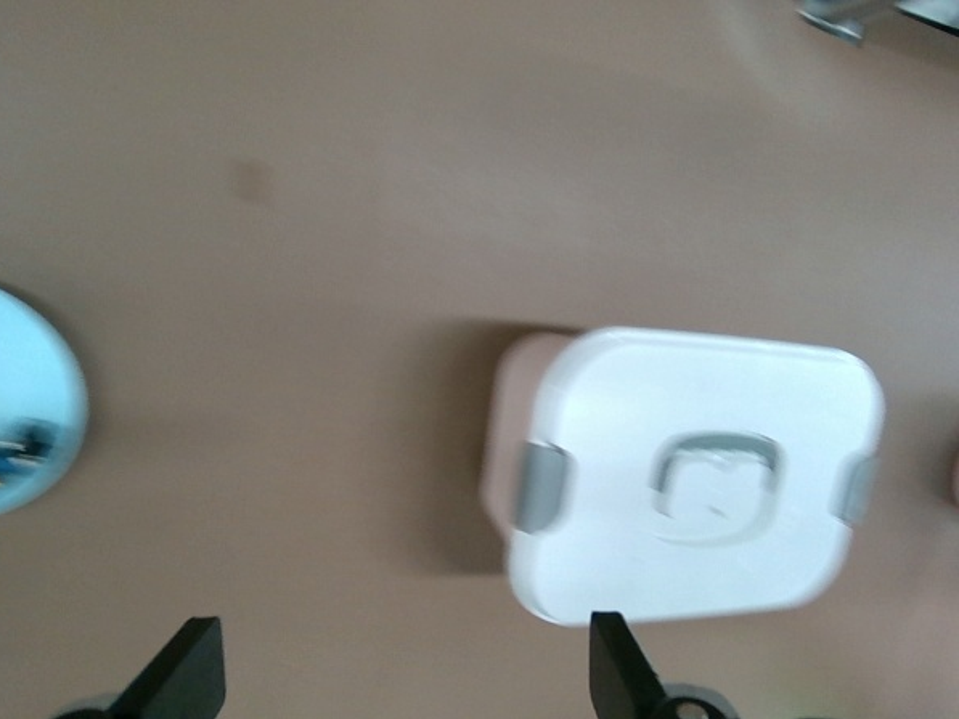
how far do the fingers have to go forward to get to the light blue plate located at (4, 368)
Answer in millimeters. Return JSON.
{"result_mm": 296}
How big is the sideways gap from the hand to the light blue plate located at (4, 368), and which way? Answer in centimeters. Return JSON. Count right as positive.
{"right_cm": -32.0}
